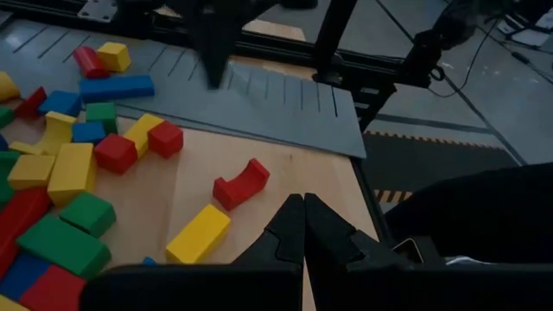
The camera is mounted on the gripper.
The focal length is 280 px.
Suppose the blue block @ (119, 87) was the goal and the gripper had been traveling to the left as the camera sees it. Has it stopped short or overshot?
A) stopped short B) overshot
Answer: A) stopped short
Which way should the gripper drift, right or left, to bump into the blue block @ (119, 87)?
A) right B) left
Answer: B) left
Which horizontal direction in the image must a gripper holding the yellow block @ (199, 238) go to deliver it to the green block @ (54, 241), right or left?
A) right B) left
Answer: B) left
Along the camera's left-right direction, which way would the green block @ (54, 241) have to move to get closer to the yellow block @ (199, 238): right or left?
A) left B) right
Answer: B) right
